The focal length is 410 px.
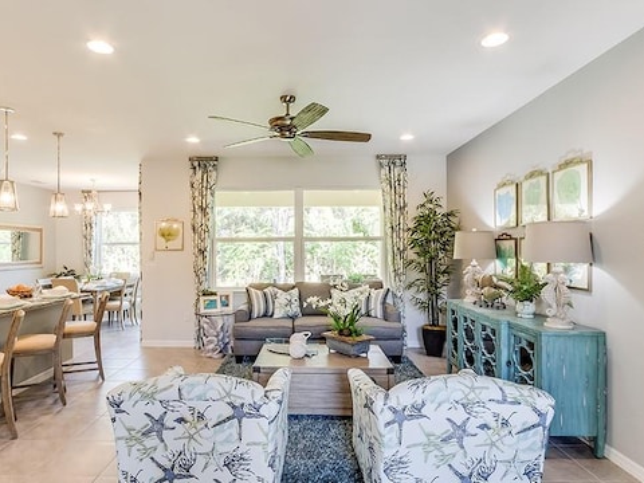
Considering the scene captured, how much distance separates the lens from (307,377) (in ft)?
11.1

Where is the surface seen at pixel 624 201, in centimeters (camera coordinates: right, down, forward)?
(193, -25, 276)

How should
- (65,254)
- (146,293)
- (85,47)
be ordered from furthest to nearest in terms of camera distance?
(65,254) → (146,293) → (85,47)

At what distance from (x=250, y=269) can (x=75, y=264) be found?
497 centimetres

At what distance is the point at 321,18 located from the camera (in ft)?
7.74

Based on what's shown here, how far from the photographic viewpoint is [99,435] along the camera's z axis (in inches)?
120

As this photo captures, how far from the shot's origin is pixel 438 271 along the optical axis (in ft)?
18.6

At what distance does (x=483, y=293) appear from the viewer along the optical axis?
13.4ft

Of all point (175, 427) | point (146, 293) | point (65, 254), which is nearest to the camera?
point (175, 427)

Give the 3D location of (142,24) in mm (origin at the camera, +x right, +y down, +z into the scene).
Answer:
(-1052, -1269, 2357)

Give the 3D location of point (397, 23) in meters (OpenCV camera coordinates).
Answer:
(0.44, -1.28, 2.44)

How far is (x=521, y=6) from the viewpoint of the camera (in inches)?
90.9

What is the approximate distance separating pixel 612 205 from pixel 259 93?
2.71 metres

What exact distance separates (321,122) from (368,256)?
7.95 feet

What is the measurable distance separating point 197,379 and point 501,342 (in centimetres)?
249

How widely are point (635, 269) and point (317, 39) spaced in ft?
8.02

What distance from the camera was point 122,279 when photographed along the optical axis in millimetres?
8102

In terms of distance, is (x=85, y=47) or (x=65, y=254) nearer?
(x=85, y=47)

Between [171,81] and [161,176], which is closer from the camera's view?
[171,81]

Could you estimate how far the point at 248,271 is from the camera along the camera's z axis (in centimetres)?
605

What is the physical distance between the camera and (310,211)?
6.05m

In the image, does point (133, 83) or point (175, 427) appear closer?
point (175, 427)

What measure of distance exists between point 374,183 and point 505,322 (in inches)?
121
